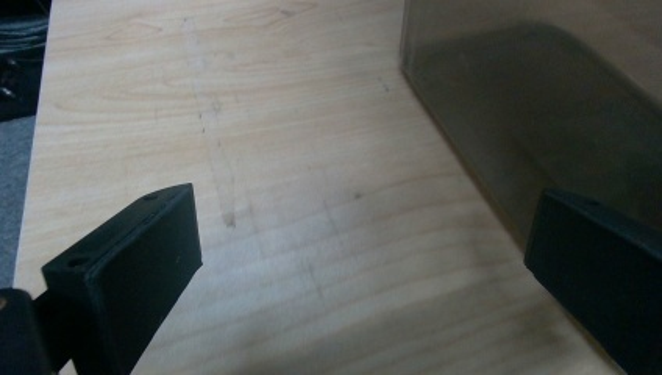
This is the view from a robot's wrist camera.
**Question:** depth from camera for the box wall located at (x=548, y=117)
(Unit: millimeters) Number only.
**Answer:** 98

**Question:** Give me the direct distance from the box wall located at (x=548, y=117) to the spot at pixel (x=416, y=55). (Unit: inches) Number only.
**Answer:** 3.7

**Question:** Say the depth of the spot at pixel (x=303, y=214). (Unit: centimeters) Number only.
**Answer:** 14.4

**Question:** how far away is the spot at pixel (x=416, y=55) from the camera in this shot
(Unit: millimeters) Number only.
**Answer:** 175

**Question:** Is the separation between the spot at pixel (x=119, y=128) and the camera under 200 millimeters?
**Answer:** yes

